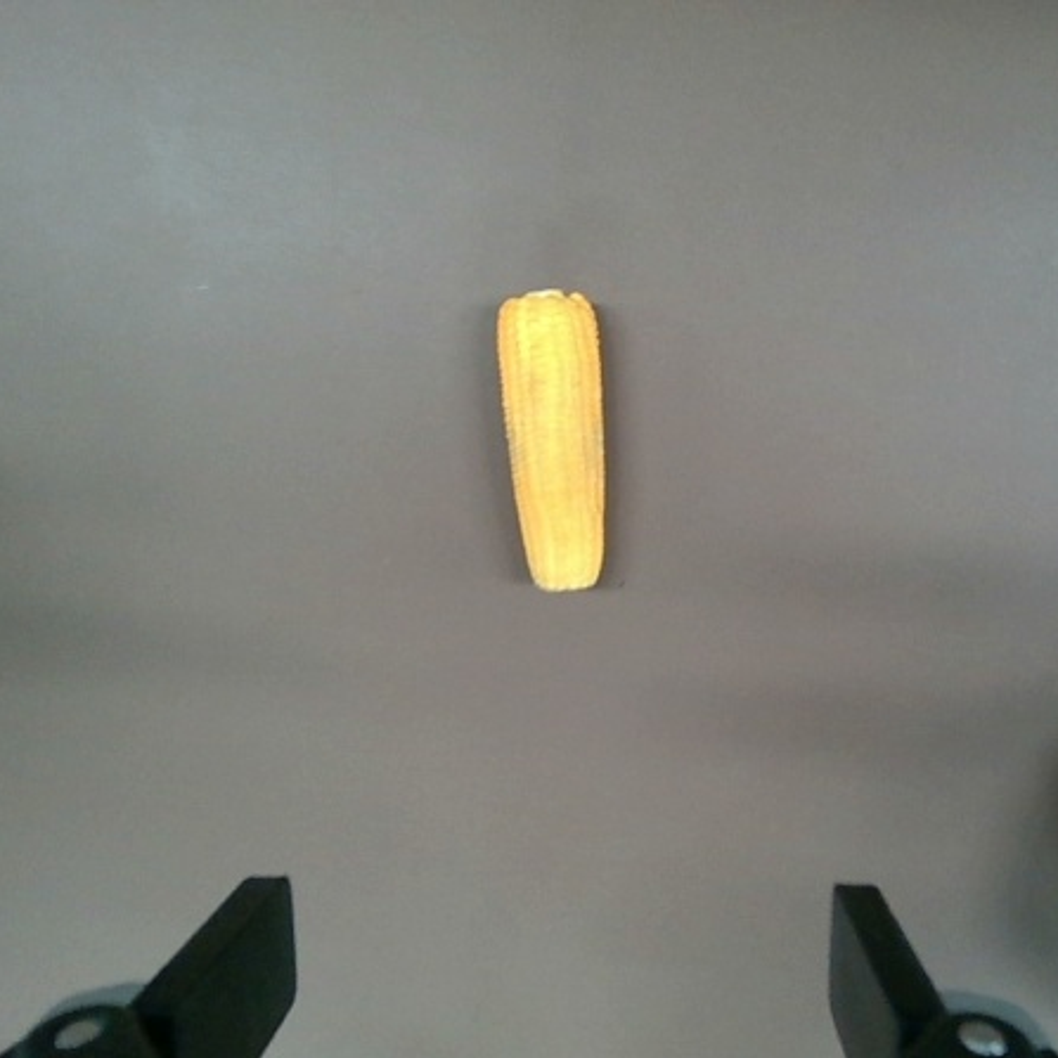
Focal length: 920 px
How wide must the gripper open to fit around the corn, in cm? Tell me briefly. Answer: 4.7 cm
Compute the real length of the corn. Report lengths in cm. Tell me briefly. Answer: Maybe 15.3 cm.
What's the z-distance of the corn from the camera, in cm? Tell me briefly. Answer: 44.4 cm.
